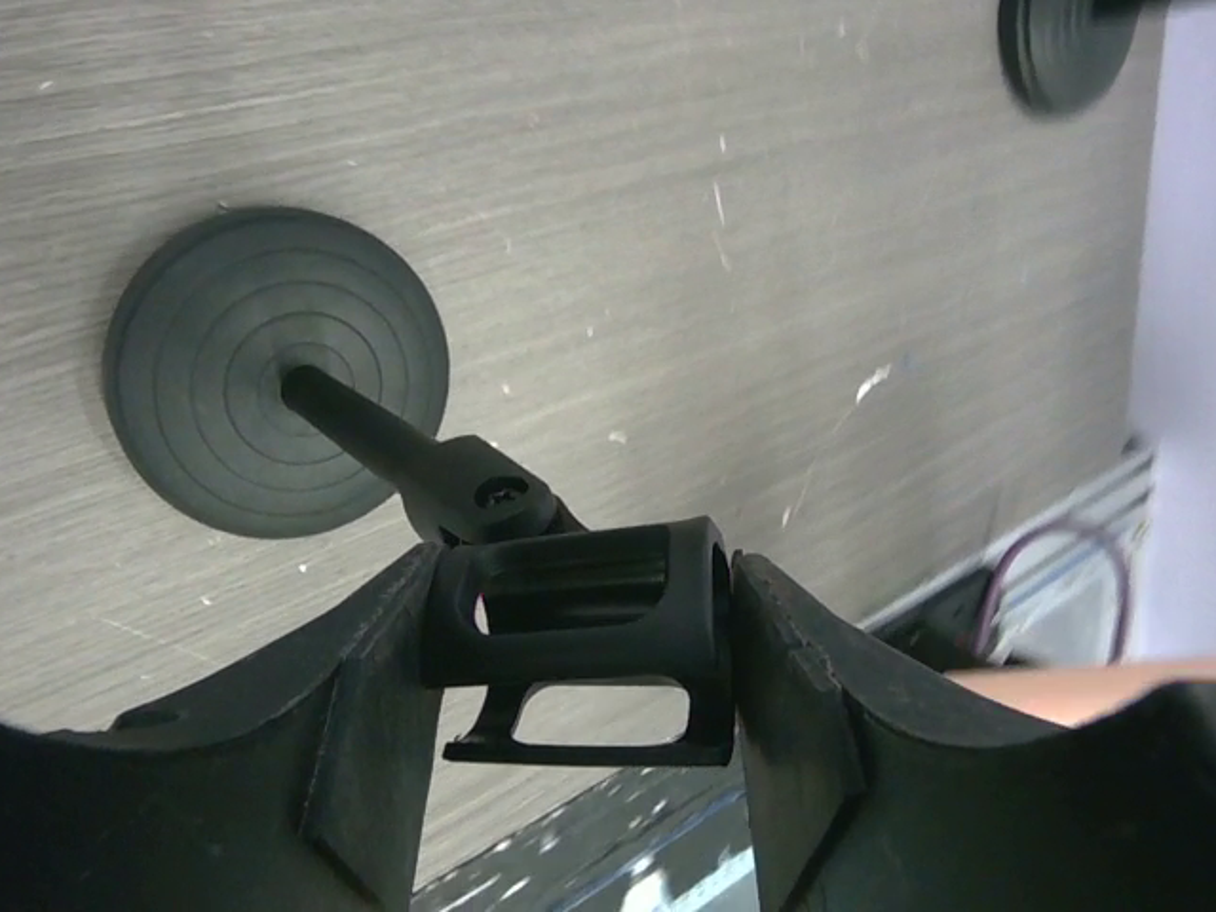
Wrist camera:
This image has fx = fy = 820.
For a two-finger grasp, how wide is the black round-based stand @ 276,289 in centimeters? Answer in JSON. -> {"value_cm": 11.0}
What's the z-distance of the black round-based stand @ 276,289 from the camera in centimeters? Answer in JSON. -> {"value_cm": 26.3}
